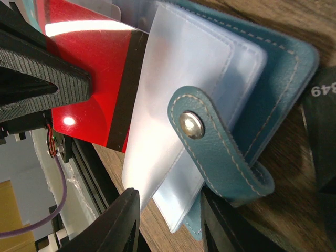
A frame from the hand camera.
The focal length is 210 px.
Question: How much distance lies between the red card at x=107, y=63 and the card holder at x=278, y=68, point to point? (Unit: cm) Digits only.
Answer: 7.4

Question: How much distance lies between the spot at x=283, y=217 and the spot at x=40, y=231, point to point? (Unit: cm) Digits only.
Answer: 351.5

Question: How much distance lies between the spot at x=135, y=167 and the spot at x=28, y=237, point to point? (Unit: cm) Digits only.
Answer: 347.1

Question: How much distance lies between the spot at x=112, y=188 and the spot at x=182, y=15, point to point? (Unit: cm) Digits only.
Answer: 20.2

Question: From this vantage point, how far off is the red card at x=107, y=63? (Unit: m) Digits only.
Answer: 0.099

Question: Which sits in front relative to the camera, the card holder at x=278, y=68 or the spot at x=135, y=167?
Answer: card holder at x=278, y=68

